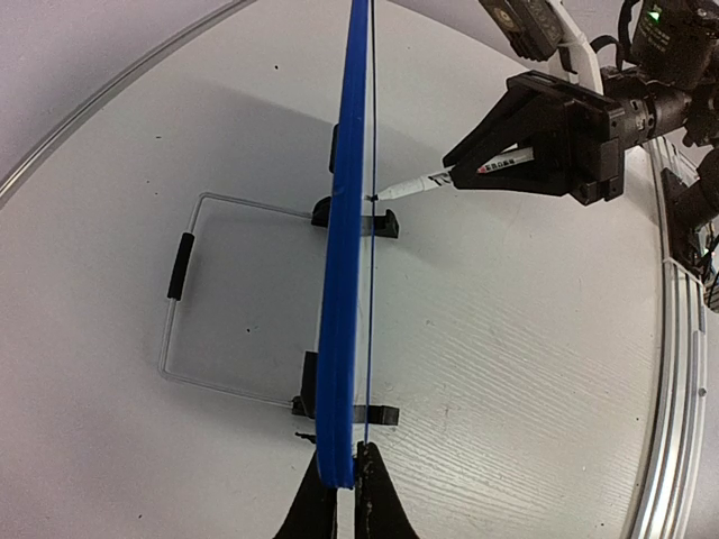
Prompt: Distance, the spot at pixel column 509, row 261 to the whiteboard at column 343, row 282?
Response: Roughly 32.5 cm

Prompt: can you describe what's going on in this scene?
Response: a long blue-edged object is seen edge-on down the middle, with black gripper fingers at its lower end. at the upper right, another black robot gripper holds a white marker with its tip close to the blue-edged object. below them is a pale table with a thin wire frame and some black fittings on it.

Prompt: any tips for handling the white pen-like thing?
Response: hold it firmly around the barrel and keep the tip from touching anything you don't want marked.

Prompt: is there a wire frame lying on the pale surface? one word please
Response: yes

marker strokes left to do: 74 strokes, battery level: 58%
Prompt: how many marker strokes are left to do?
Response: there are 74 strokes left to do.

